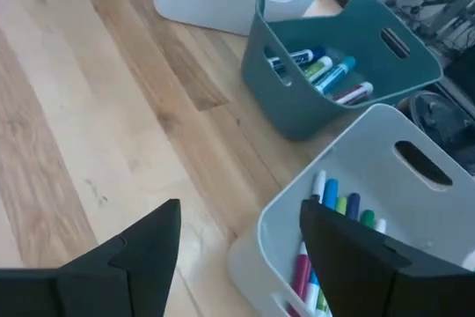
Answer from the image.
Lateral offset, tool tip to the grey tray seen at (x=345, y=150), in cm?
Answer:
Right: 12.4 centimeters.
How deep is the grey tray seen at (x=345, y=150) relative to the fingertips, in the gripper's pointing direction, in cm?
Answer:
18.3 centimeters.
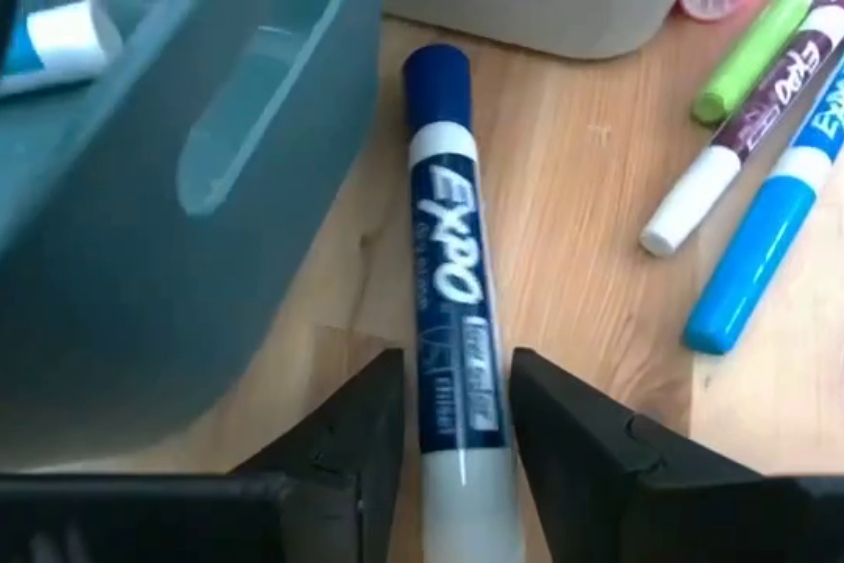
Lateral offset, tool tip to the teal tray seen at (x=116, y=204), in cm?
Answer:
Left: 4.8 centimeters.
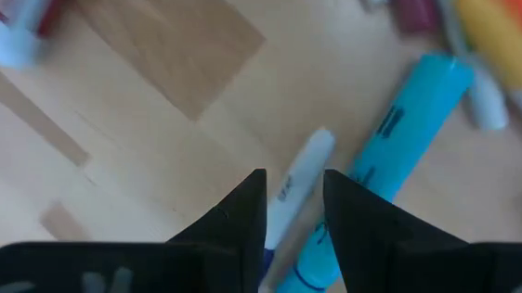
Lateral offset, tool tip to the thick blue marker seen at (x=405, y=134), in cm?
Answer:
Right: 3.6 centimeters.
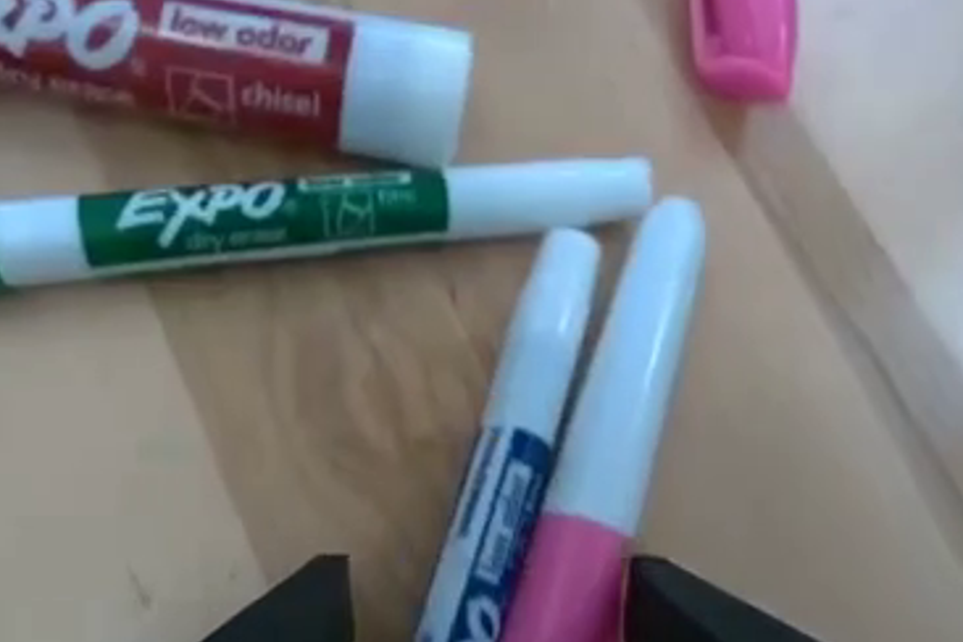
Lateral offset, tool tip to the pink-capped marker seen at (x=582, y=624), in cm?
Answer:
Right: 1.0 centimeters.
